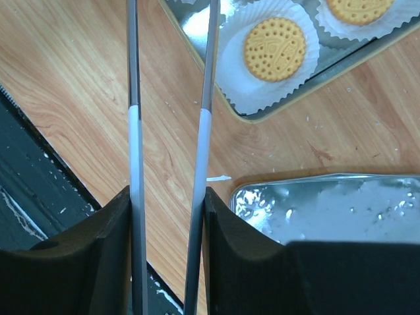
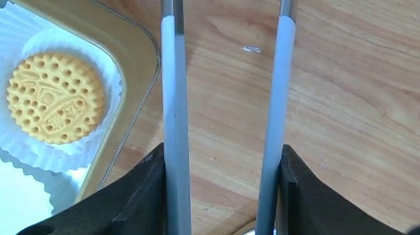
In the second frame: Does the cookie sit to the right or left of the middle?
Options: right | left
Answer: left
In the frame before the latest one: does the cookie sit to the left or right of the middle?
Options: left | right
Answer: right
